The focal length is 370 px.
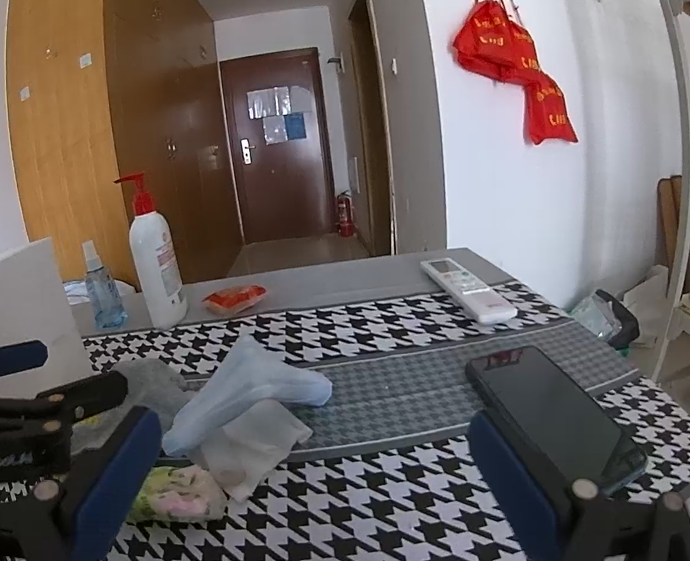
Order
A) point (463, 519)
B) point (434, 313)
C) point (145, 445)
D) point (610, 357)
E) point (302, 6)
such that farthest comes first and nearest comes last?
point (302, 6) > point (434, 313) > point (610, 357) > point (463, 519) > point (145, 445)

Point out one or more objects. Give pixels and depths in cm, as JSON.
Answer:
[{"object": "brown door", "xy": [280, 145], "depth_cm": 365.5}, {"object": "wipe", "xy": [253, 446], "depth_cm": 22.2}, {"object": "houndstooth table", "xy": [373, 534], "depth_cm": 16.7}]

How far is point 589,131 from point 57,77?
2332 millimetres

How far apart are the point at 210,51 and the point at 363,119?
1.754 metres

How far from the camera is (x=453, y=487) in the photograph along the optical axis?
0.628ft

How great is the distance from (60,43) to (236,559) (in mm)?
1867

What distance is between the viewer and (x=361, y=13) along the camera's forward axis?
7.023 feet

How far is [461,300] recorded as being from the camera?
0.398 metres

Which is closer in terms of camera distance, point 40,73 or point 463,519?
point 463,519

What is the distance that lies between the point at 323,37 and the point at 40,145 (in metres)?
3.118

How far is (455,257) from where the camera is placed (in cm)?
59.4

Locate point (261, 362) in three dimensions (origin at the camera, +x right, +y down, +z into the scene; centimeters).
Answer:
(-5.2, 5.1, 22.2)

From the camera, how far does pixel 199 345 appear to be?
38.8 centimetres

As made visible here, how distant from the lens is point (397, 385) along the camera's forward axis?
11.66 inches

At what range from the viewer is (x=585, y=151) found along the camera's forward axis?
1.340m

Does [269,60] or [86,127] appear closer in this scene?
[86,127]

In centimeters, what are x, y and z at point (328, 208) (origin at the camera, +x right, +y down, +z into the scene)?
(-17.3, -76.8, 394.3)

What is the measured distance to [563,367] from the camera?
28.7cm
